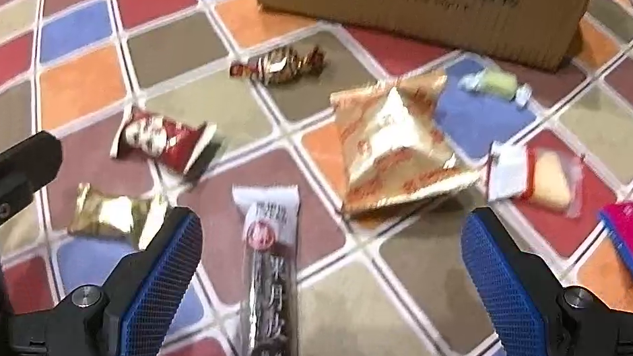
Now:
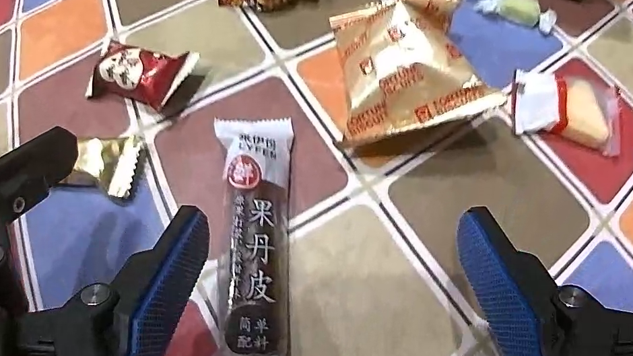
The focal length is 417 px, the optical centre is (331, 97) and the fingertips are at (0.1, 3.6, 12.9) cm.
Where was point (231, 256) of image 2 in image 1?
[252, 303]
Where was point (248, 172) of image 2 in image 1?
[265, 235]
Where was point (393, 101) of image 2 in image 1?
[385, 176]
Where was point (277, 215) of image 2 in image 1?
[287, 269]
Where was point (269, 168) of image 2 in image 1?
[281, 231]
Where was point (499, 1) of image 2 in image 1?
[480, 78]
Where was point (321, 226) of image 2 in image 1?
[324, 278]
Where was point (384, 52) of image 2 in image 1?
[378, 135]
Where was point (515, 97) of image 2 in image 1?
[490, 168]
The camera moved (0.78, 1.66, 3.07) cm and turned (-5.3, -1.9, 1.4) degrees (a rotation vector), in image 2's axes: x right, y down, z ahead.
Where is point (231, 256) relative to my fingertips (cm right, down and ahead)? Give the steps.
Same point in image 1: (252, 303)
Lens distortion: noticeable, but triangulation still works here
Without the rotation = (252, 303) rotated by (5.3, 1.9, -1.4) degrees = (273, 258)
Shift in x = 273 - 231 = 42 px
Pixels from centre = 273 - 331 = -58 px
Depth = (focal length * move right - pixels from centre * move ahead) / shift = (417 * 0.78 - (-58) * 3.07) / 42 = (325.26 - (-178.06)) / 42 = 503.32 / 42 = 12.0 cm
Right of the camera: about -3.1 cm
Down from the camera: about 4.9 cm
From the fingertips = (right, down, depth) - fingertips = (-3.1, 4.9, 12.0) - (0.1, 3.6, 12.9) = (-3.2, 1.3, -0.9) cm
Would the fingertips close on that exact spot? maybe
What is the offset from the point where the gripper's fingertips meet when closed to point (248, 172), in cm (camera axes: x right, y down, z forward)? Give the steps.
Same point in image 1: (265, 235)
Lens distortion: small
Without the rotation = (265, 235) rotated by (5.3, 1.9, -1.4) degrees = (283, 194)
Shift in x = 283 - 248 = 35 px
Pixels from centre = 283 - 331 = -48 px
Depth = (focal length * move right - pixels from centre * move ahead) / shift = (417 * 0.78 - (-48) * 3.07) / 35 = (325.26 - (-147.36)) / 35 = 472.62 / 35 = 13.5 cm
Right of the camera = (x - centre x) * depth / focal length = (248 - 331) * 13.5 / 417 = -2.7 cm
Down from the camera = (y - centre y) * depth / focal length = (172 - 97) * 13.5 / 417 = 2.4 cm
From the fingertips = (right, down, depth) - fingertips = (-2.7, 2.4, 13.5) - (0.1, 3.6, 12.9) = (-2.8, -1.2, 0.6) cm
Would the fingertips close on that exact spot? maybe
